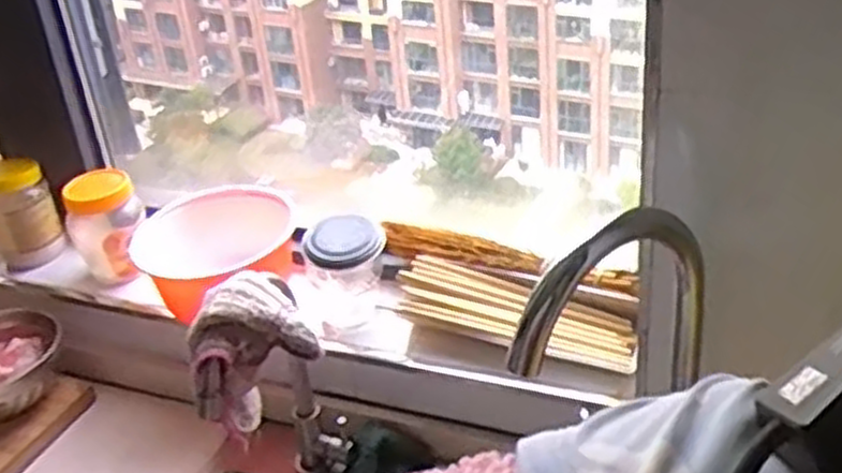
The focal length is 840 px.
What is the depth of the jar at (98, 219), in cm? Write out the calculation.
Edges: (107, 167), (108, 285)
True size ≈ 14.2 cm
Apparent size = √((108 - 107)² + (285 - 167)²) = 118 px
Distance = focal length · true size / apparent size = 840 · 14.2 / 118 = 101.1 cm
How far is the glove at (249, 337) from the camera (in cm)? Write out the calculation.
Edges: (294, 296), (196, 408)
True size ≈ 12.9 cm
Apparent size = √((294 - 196)² + (408 - 296)²) = 149 px
Distance = focal length · true size / apparent size = 840 · 12.9 / 149 = 72.7 cm
